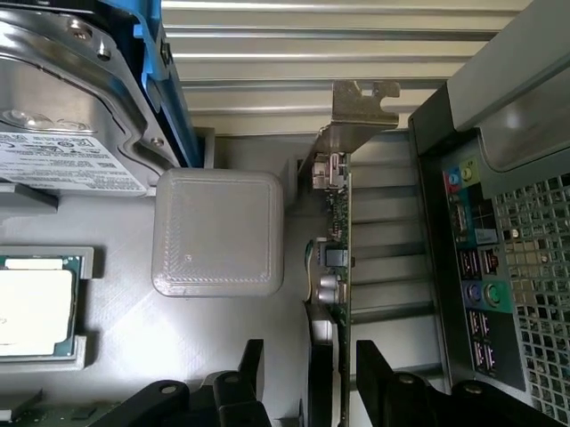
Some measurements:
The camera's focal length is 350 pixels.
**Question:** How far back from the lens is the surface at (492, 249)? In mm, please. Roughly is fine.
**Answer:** 189 millimetres

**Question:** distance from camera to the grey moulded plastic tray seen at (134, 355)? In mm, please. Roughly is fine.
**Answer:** 193 millimetres

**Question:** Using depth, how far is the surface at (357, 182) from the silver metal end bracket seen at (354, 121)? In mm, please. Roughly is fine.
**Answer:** 143 millimetres

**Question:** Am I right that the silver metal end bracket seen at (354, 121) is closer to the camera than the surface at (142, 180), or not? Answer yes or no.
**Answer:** yes

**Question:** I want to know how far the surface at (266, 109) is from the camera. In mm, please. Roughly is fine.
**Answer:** 239 millimetres

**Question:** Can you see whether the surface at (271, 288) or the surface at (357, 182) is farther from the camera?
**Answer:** the surface at (357, 182)

